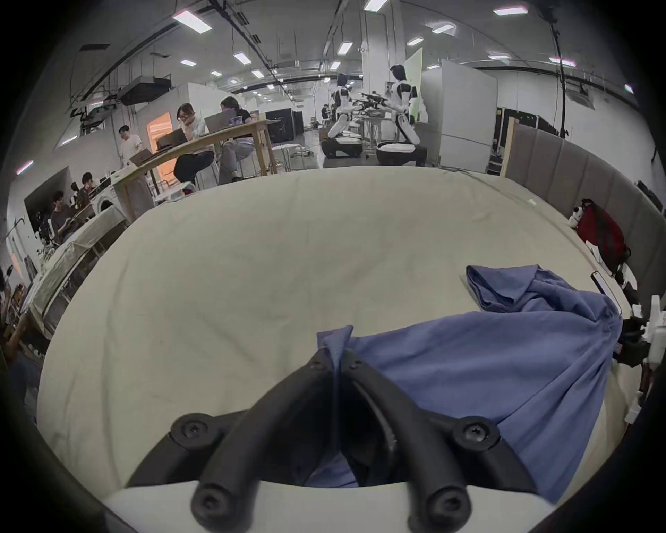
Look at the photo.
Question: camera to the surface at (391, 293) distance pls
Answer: It's about 24.1 cm away.

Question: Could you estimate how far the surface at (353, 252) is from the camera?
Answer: Close to 30.8 cm.

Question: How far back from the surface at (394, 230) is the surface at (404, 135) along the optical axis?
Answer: 192.0 cm, approximately.

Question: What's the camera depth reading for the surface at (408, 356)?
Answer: It's about 15.1 cm away.

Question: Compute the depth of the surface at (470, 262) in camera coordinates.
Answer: Close to 27.6 cm.

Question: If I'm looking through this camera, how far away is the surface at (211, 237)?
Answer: Roughly 37.9 cm from the viewpoint.

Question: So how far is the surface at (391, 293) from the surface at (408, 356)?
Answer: Roughly 10.0 cm in a straight line.

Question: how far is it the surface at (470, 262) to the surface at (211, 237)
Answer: About 50.8 cm apart.

